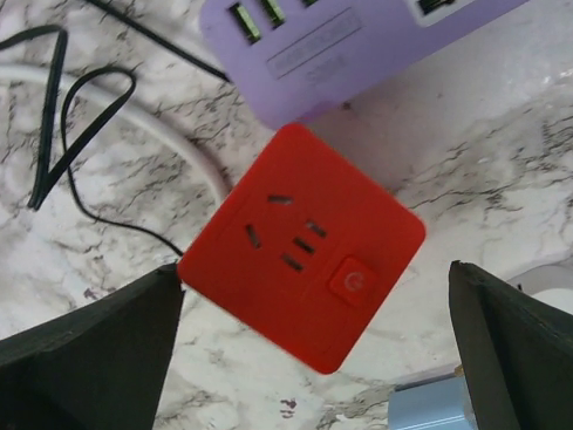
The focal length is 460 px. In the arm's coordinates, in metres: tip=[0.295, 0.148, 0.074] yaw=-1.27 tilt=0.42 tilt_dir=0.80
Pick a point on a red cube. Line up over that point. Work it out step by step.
Red cube: pixel (304, 246)
Where the gripper would land: (318, 276)
Error right in the image ≈ -0.003 m
Error up in the image ≈ 0.014 m
Image right, in the arm's axes = (cos(yaw), sin(yaw)) = (cos(-1.27), sin(-1.27)) = (0.296, -0.955)
Image up, in the arm's axes = (-sin(yaw), cos(yaw)) = (0.955, 0.296)
Move = error right × image right + error up × image up = -0.003 × (0.296, -0.955) + 0.014 × (0.955, 0.296) = (0.012, 0.007) m
New position = tip + move = (0.295, 0.148) + (0.012, 0.007) = (0.307, 0.155) m
Length of the move = √(0.012² + 0.007²) = 0.014 m
Lined up already (within 0.02 m)? 0.014 < 0.02, so yes
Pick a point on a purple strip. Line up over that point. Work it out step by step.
Purple strip: pixel (403, 2)
Where the gripper would land: (318, 276)
Error right in the image ≈ 0.021 m
Error up in the image ≈ 0.079 m
Image right, in the arm's axes = (cos(yaw), sin(yaw)) = (cos(-1.27), sin(-1.27)) = (0.296, -0.955)
Image up, in the arm's axes = (-sin(yaw), cos(yaw)) = (0.955, 0.296)
Move = error right × image right + error up × image up = 0.021 × (0.296, -0.955) + 0.079 × (0.955, 0.296) = (0.082, 0.003) m
New position = tip + move = (0.295, 0.148) + (0.082, 0.003) = (0.377, 0.151) m
Length of the move = √(0.082² + 0.003²) = 0.082 m
Lined up already (within 0.02 m)? 0.082 ≥ 0.02, so no
